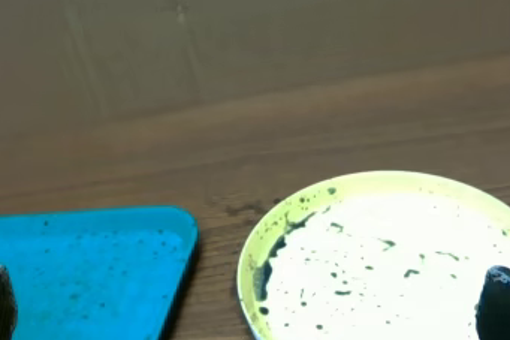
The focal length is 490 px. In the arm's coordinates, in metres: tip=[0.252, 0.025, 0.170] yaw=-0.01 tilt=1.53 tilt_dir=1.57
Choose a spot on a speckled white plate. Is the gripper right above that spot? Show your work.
Speckled white plate: at (370, 255)
Going straight down, the gripper lands: below the picture
Offset right in the picture ≈ 0.045 m
Offset up in the picture ≈ 0.179 m
Picture right, in the arm's axes = (cos(yaw), sin(yaw)) = (cos(-0.01), sin(-0.01)) = (1.000, -0.010)
Picture up, in the arm's axes = (-sin(yaw), cos(yaw)) = (0.010, 1.000)
Move = offset right × picture right + offset up × picture up = 0.045 × (1.000, -0.010) + 0.179 × (0.010, 1.000) = (0.047, 0.179) m
Goal = tip + move = (0.252, 0.025) + (0.047, 0.179) = (0.299, 0.204) m
Length of the move = √(0.047² + 0.179²) = 0.185 m
Lined up (within 0.02 m)? 0.185 ≥ 0.02, so no
